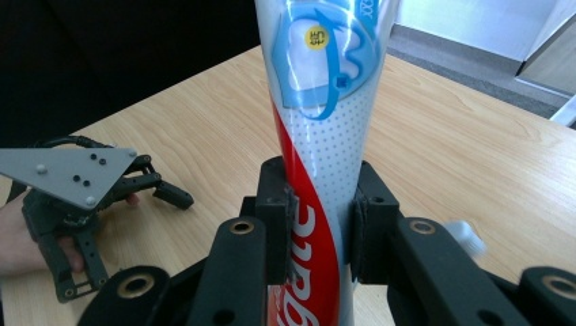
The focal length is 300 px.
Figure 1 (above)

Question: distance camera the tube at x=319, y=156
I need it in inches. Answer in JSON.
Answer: {"result_in": 3.0}

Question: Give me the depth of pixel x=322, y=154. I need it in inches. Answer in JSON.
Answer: {"result_in": 3.0}

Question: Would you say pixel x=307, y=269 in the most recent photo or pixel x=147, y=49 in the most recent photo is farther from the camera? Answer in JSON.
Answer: {"result": "pixel x=147, y=49 in the most recent photo"}

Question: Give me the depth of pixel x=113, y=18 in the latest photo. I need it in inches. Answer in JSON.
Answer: {"result_in": 40.4}

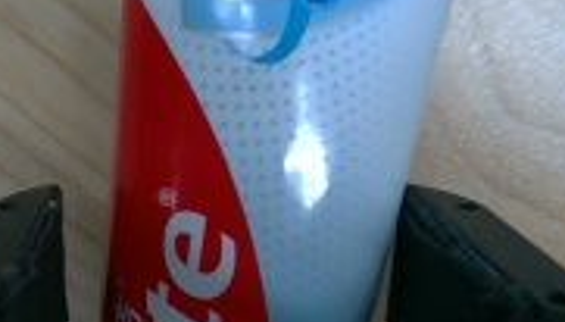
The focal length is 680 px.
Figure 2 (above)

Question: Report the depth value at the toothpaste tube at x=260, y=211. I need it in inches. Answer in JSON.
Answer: {"result_in": 2.8}

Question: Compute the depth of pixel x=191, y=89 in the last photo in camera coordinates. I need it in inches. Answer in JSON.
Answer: {"result_in": 2.8}

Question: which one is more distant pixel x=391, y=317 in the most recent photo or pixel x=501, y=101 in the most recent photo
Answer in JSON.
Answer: {"result": "pixel x=501, y=101 in the most recent photo"}

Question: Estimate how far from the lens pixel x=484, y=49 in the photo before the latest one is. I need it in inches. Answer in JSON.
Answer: {"result_in": 55.9}

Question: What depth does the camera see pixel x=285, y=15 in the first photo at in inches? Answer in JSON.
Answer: {"result_in": 2.7}

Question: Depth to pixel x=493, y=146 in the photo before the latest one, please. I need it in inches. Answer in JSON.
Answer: {"result_in": 13.9}

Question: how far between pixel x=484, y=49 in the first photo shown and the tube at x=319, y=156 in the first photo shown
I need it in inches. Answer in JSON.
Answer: {"result_in": 68.2}

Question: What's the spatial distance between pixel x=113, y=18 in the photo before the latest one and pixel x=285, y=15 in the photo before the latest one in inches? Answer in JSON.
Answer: {"result_in": 48.4}

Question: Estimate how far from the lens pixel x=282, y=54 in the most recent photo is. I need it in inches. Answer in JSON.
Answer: {"result_in": 2.8}

